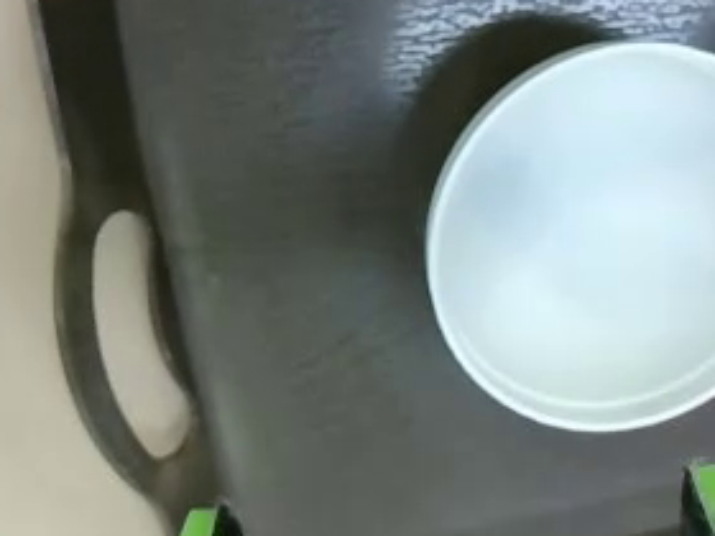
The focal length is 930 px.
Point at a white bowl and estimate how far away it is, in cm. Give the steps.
Position in the image: (621, 228)
Opposite edges: (620, 44), (620, 430)
Span in pixels = 430 - 44 = 386 px
True span ~ 12.8 cm
Depth = focal length * true span / span in pixels = 930 * 12.8 / 386 = 30.8 cm
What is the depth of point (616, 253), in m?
0.300
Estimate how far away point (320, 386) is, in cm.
30.6
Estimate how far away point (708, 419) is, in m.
0.351
